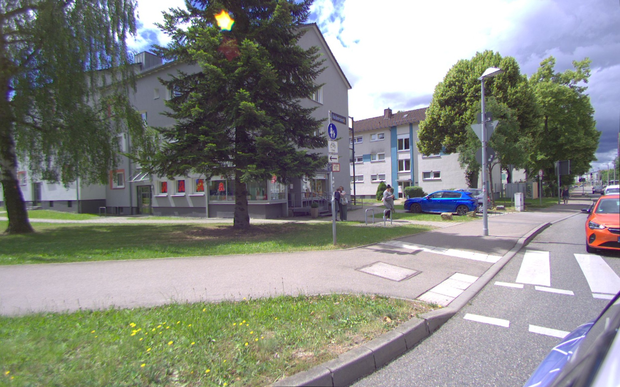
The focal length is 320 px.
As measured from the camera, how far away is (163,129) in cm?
990

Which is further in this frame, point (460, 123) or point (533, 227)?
point (460, 123)

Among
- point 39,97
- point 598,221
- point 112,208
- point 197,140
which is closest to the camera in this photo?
point 598,221

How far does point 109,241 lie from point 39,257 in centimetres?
327

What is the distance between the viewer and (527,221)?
14396mm

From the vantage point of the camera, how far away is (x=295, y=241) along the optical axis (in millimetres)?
8554

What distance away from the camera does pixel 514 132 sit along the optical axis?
2692cm

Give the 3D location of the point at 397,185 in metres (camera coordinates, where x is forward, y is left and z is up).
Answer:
(40.61, -11.64, 0.51)

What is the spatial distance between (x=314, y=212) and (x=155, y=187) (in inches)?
487

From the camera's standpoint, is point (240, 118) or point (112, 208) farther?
point (112, 208)

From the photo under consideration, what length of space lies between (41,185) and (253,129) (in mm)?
27551

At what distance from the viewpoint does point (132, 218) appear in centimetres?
2006

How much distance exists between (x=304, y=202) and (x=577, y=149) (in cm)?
3584

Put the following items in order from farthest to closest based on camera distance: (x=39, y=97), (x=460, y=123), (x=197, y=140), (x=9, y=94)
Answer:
(x=460, y=123) > (x=9, y=94) > (x=39, y=97) > (x=197, y=140)

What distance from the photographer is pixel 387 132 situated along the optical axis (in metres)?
41.6

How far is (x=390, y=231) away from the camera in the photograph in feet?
35.1

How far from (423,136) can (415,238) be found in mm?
25559

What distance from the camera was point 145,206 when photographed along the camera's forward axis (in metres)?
23.3

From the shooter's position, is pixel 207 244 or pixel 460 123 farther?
pixel 460 123

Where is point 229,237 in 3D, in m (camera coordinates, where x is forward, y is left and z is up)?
(10.02, 2.38, -1.44)

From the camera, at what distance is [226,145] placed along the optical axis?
10.8m

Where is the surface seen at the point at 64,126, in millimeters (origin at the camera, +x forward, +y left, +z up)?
(12054, 9095, 2302)

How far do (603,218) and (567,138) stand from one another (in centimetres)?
3831
